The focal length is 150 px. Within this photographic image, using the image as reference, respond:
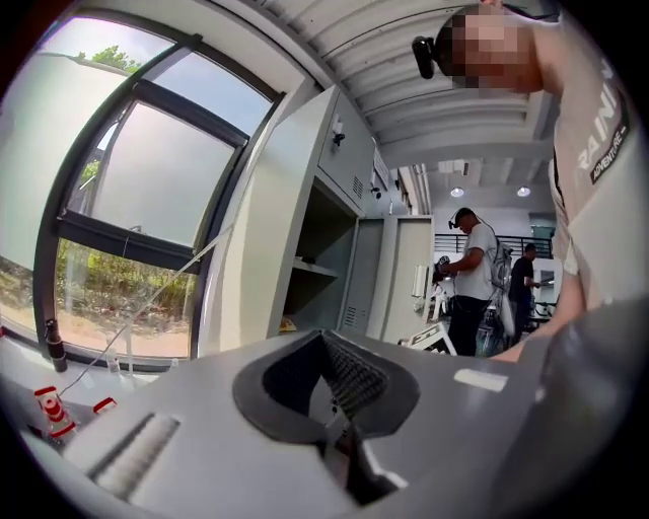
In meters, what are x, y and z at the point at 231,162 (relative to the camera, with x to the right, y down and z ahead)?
(-0.575, -0.604, 0.791)

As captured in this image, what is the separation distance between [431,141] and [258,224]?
2.073 m

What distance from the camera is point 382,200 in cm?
72.8

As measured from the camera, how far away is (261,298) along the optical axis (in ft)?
1.010

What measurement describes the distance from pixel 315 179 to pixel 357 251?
271 mm

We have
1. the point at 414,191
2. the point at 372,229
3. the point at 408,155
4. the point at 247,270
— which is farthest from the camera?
the point at 414,191

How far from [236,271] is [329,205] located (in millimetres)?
357

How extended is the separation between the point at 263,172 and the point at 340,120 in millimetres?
339

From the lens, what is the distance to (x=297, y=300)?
64.9cm

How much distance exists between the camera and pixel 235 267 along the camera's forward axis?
442 mm

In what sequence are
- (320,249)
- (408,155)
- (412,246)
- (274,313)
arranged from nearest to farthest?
(274,313)
(412,246)
(320,249)
(408,155)

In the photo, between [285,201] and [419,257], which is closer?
[285,201]

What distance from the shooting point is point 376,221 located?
49.7 centimetres

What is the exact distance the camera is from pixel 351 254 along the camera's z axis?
513mm

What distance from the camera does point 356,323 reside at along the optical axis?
1.514 ft

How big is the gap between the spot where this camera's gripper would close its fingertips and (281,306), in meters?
0.212

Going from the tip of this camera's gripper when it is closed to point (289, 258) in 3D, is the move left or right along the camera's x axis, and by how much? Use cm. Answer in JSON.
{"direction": "left", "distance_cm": 7.6}

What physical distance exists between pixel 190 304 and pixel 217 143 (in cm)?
101.4

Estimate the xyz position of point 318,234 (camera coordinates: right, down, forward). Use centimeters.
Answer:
(-1.7, -10.3, 66.2)

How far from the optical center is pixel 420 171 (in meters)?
4.305

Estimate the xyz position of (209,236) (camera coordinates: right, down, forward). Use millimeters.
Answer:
(-611, -115, 711)

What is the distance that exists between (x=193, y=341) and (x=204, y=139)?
121.4cm

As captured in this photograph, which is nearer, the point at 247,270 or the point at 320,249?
the point at 247,270

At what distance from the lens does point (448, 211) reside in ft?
16.904

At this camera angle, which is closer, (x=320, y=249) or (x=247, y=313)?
(x=247, y=313)

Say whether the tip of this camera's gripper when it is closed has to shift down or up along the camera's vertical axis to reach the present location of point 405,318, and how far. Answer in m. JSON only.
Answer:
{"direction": "down", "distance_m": 0.120}

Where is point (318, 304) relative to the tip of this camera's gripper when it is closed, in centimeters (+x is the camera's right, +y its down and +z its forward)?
(-2.3, 12.6, 46.3)
